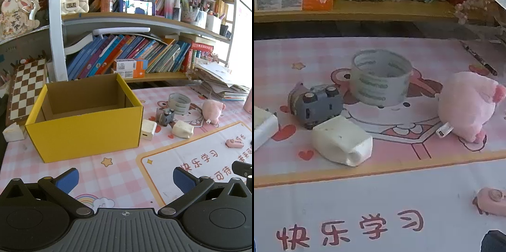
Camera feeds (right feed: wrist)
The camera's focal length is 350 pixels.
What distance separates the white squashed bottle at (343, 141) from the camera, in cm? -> 35.9 centimeters.
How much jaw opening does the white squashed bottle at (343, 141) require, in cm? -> 6.3 centimeters.
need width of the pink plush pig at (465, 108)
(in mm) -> 69 millimeters.
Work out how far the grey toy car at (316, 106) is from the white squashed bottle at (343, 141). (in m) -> 0.069 meters.
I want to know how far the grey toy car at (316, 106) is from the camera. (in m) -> 0.402 meters.
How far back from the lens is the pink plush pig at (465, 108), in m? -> 0.394 meters.
